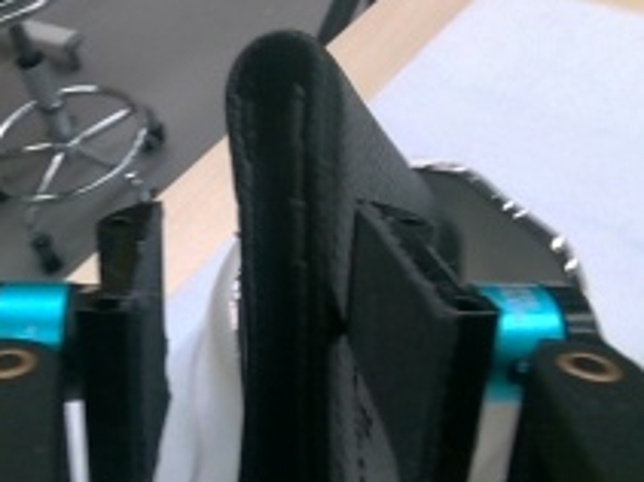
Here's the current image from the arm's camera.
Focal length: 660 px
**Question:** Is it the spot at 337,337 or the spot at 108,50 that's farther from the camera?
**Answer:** spot at 108,50

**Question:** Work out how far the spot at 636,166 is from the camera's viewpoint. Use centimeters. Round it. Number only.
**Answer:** 40

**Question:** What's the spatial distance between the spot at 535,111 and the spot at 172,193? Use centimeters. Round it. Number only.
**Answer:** 23

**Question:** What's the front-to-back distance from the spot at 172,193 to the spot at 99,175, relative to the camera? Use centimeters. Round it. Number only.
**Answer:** 88

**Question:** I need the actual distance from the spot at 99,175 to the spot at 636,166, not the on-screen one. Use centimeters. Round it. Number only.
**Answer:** 111

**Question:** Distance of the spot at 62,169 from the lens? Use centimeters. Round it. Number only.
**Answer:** 133

